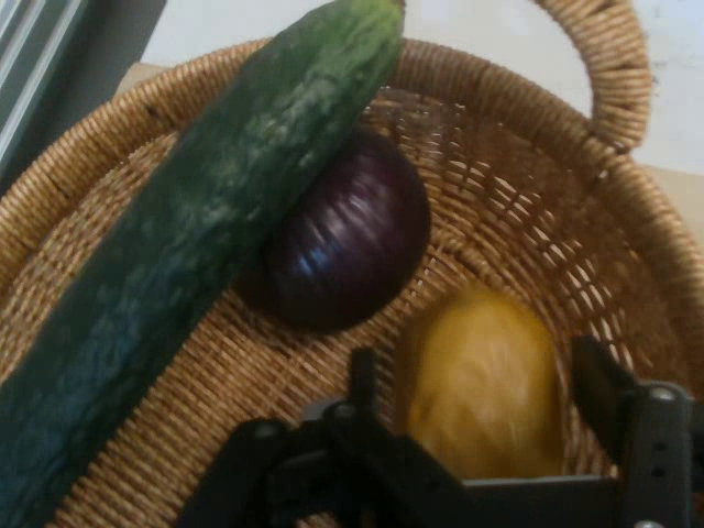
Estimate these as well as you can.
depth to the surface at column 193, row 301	20 cm
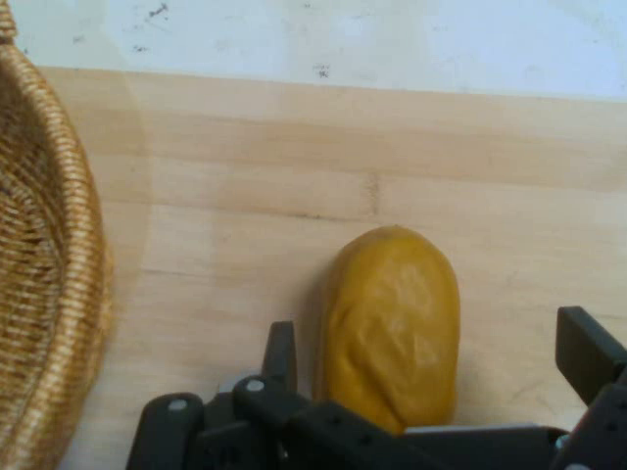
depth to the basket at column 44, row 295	26 cm
